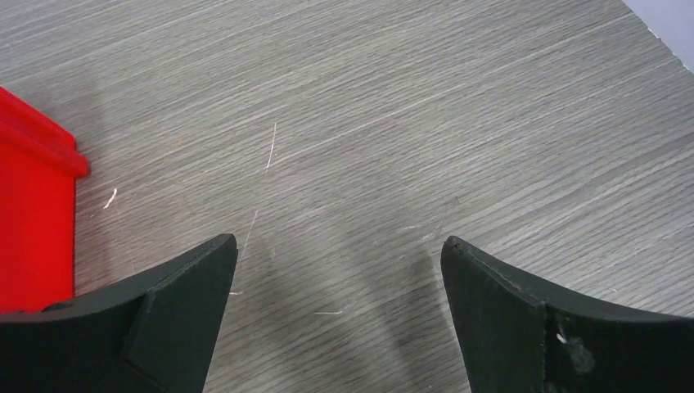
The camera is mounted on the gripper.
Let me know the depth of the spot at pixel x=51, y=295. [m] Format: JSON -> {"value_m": 0.158}
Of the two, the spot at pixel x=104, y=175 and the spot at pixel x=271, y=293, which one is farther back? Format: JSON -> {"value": "spot at pixel x=104, y=175"}
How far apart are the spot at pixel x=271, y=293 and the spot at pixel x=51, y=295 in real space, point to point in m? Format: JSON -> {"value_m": 0.098}
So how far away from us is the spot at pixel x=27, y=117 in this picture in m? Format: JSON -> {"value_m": 0.160}
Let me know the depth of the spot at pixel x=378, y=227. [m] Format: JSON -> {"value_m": 0.180}
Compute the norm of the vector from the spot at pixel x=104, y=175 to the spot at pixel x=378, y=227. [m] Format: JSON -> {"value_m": 0.156}
